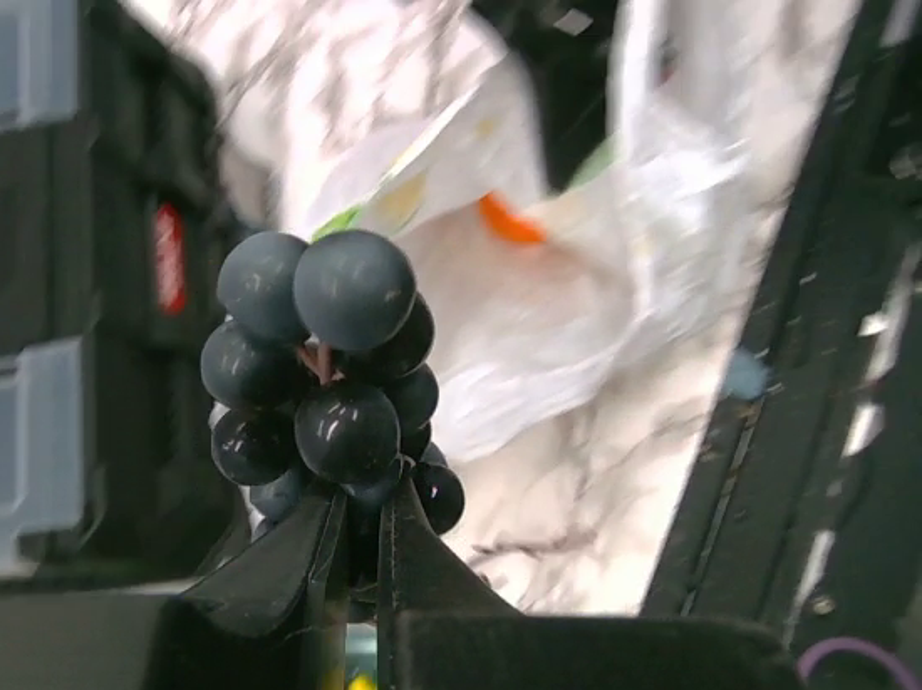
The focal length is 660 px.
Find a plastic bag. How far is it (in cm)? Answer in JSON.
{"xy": [543, 355], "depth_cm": 51.7}
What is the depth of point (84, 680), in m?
0.034
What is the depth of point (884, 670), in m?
0.424
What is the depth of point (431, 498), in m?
0.155
